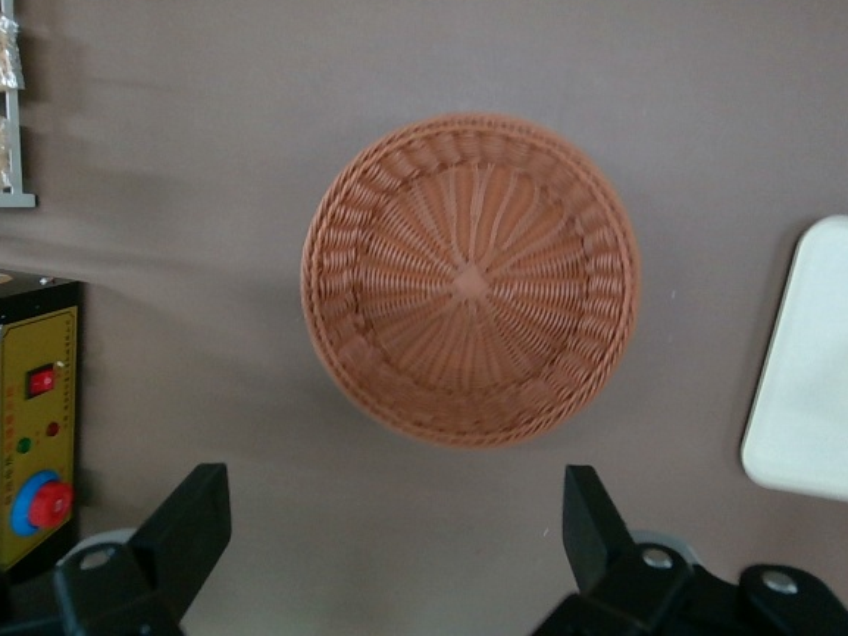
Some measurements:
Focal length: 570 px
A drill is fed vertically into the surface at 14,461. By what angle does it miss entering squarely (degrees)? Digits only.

89

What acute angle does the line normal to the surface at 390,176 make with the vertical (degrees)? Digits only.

54

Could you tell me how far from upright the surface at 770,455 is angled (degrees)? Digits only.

89

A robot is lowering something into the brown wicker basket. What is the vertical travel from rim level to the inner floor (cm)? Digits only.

4

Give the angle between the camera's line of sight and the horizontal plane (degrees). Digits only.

78

